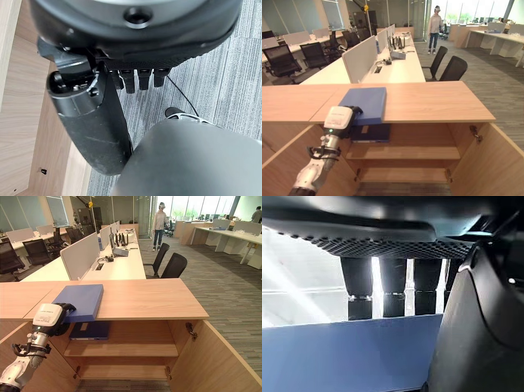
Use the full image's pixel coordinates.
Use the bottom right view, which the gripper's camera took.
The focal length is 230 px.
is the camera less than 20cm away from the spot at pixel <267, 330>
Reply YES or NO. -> YES
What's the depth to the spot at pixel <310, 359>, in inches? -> 4.1in
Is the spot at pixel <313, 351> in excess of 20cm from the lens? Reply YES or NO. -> NO
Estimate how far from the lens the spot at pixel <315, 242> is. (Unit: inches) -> 3.2in
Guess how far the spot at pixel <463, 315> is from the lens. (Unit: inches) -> 2.5in
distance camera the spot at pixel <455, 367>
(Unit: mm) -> 68mm
